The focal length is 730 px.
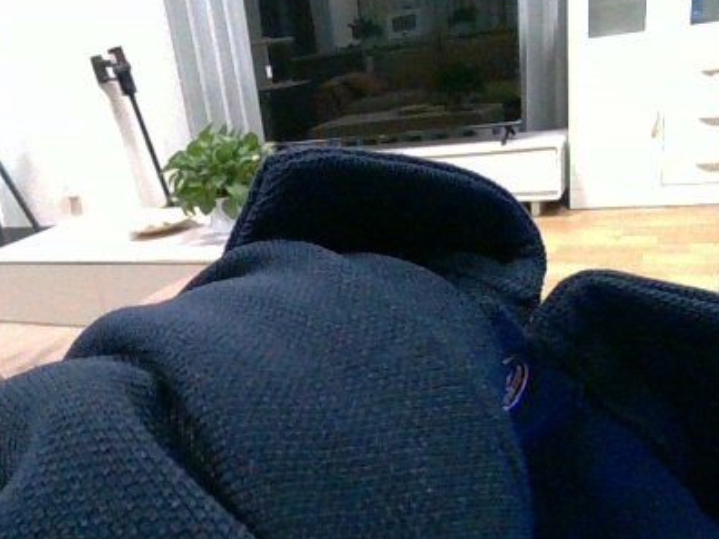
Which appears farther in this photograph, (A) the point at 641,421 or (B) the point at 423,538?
(A) the point at 641,421

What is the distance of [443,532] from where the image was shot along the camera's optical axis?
6.1cm

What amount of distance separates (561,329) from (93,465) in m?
0.079

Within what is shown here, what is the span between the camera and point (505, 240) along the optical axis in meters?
0.115

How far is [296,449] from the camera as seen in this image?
0.062 meters

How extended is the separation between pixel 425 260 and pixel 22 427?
0.218 feet

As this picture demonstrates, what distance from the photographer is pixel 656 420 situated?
0.116m

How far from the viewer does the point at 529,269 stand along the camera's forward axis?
116 mm

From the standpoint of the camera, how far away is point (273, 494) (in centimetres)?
5.9

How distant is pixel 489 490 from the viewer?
2.55 inches

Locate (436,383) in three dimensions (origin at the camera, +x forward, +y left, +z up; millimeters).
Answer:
(70, -7, -11)

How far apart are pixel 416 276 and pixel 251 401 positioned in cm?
3.4

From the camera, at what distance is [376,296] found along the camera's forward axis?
78 millimetres

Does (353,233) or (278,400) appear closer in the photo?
(278,400)

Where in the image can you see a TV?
(391, 39)

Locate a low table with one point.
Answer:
(82,258)

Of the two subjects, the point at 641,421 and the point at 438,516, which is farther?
the point at 641,421

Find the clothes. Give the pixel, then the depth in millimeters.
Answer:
[273,487], 59 millimeters

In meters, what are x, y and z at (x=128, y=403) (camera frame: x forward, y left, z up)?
(0.062, 0.021, -0.012)
